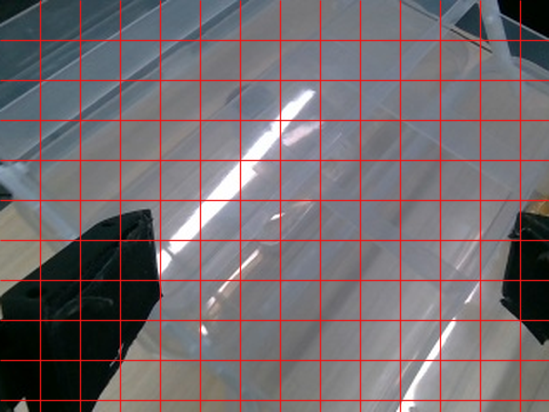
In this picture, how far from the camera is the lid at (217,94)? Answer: 15.2 in
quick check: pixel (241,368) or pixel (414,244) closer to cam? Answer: pixel (241,368)
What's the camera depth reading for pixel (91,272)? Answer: 2.8 in
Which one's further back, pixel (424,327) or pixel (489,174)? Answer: pixel (489,174)
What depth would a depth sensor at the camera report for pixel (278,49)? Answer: 16.3 in
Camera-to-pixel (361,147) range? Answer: 14.2 in
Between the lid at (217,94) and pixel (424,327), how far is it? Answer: 11.5 in
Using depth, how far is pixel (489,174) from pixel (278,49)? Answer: 10.2 in
